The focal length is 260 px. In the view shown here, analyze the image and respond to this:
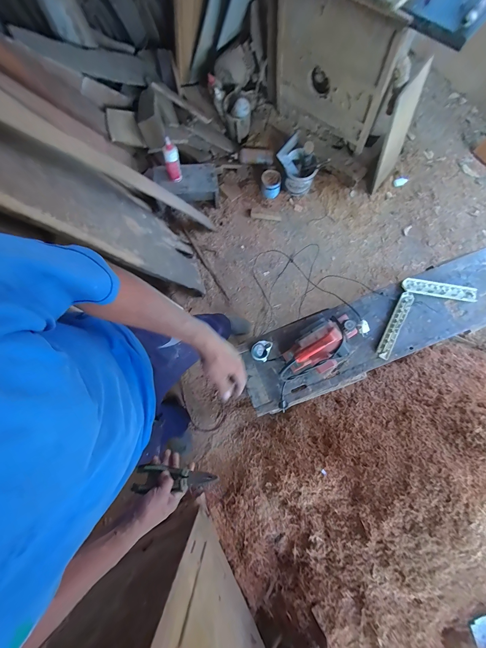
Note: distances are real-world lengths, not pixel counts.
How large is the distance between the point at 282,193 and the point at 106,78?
1.226 metres

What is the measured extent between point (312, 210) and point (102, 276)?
1621mm

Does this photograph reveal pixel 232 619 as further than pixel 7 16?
No

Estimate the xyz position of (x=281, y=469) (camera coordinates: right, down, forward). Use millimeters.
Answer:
(170, 642, 1167)

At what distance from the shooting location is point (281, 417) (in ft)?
4.280

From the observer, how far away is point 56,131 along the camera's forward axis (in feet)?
2.746

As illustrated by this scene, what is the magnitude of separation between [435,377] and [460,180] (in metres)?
1.329

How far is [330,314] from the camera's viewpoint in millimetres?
990

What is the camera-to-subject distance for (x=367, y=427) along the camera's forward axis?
114.7cm

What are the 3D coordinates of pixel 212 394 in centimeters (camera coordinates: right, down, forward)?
(-15.9, 37.0, 139.6)

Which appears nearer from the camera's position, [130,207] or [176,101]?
[130,207]

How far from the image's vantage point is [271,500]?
1157 mm

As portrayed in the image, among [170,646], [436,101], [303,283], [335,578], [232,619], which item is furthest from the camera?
[436,101]

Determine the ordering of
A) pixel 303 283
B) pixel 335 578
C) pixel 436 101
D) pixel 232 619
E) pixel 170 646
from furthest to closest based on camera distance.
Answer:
1. pixel 436 101
2. pixel 303 283
3. pixel 335 578
4. pixel 232 619
5. pixel 170 646

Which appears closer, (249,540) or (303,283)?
(249,540)

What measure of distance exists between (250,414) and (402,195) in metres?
1.609

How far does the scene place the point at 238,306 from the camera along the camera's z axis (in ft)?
5.129

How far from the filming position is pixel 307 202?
1669 mm

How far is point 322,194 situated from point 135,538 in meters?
1.821

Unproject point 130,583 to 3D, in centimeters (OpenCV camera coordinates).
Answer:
(-35.3, 81.4, 83.1)

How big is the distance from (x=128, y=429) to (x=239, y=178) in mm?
1717

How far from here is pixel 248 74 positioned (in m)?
1.605

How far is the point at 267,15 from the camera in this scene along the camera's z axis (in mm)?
1310
